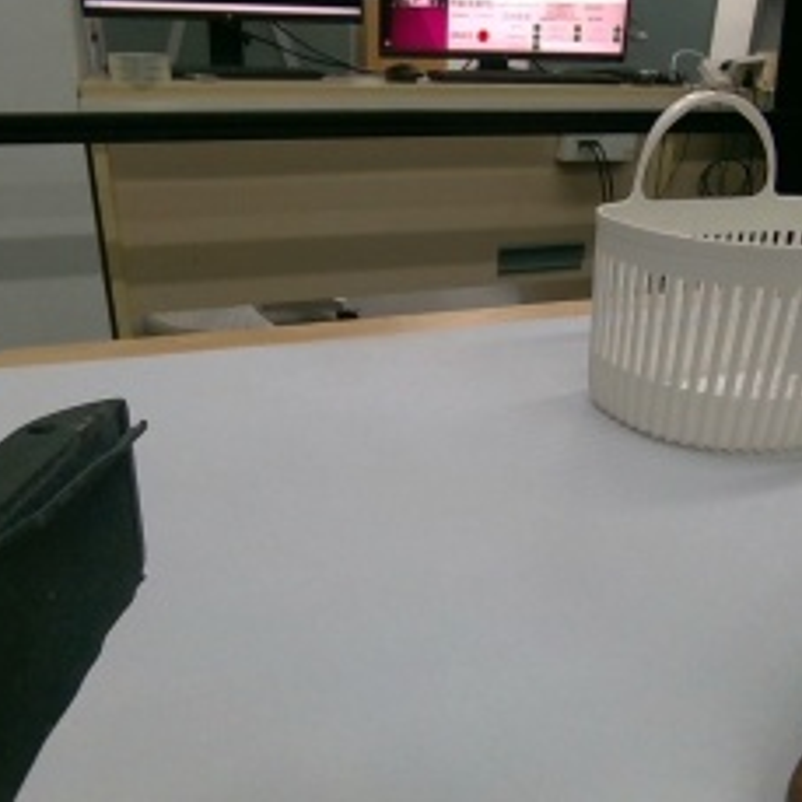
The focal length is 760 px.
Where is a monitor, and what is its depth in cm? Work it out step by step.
Position in the image: (495, 12)
Endpoints: (383, 15), (628, 15)
Size in pixels = 628 − 383 = 245 px
Real size ≈ 60.4 cm
Distance = focal length × real size ÷ size in pixels = 760 × 60.4 ÷ 245 = 187.4 cm
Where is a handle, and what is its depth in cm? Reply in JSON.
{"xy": [705, 96], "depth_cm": 39.7}
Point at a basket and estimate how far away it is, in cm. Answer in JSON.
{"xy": [751, 288], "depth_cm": 32.2}
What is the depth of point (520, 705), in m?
0.218
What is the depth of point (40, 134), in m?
1.044
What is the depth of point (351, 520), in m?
0.305
